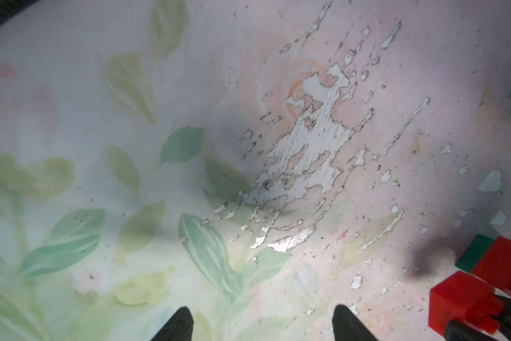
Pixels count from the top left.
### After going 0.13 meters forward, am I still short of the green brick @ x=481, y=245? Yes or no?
no

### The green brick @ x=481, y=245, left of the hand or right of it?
right

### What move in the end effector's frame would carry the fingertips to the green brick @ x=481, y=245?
0.177 meters to the right, 0.023 meters down, 0.068 meters forward

